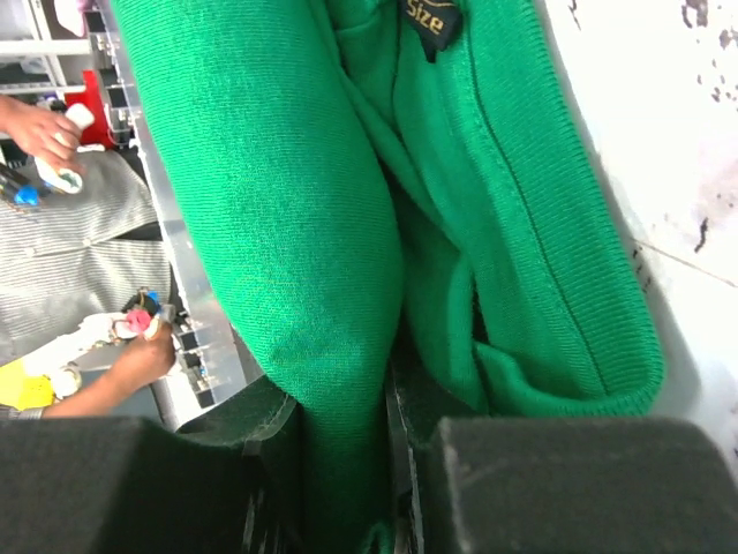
1. So how far is the spot at pixel (619, 83) from the spot at pixel (442, 305) in mm? Tell me briefly.
About 61 millimeters.
2. In three-dimensional space, how far apart are the spot at pixel (346, 356) and the spot at pixel (514, 100) in mm? Tell me briefly.
Looks like 59 millimeters.
3. Depth to the spot at pixel (303, 102), please. [mm] Tell me briefly.
Close to 88 millimeters.
4. Depth estimate for the spot at pixel (460, 407), please. [mm] Tell me briefly.
That's 84 millimeters.
5. What's the distance from my viewpoint to the spot at pixel (326, 237) in mm? Tell me briefly.
That's 90 millimeters.
6. How far is the spot at pixel (303, 102) to the spot at pixel (460, 407) in mm? Tell me briefly.
My estimate is 66 millimeters.
7. Which one's further back, the spot at pixel (514, 100) or the spot at pixel (442, 305)? Tell me briefly.
I'd go with the spot at pixel (442, 305).
